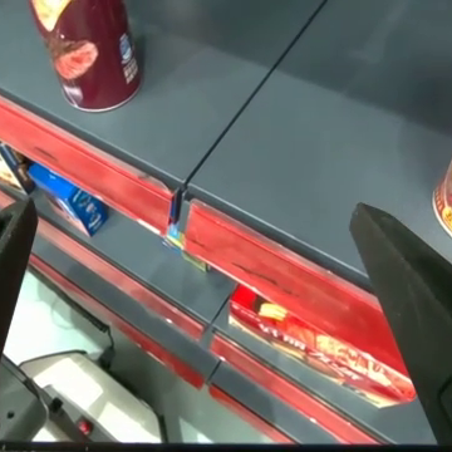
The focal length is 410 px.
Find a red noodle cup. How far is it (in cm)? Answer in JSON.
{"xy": [84, 30], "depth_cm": 26.6}
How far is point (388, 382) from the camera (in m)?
0.481
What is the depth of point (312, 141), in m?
0.293
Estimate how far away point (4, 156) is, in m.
0.691
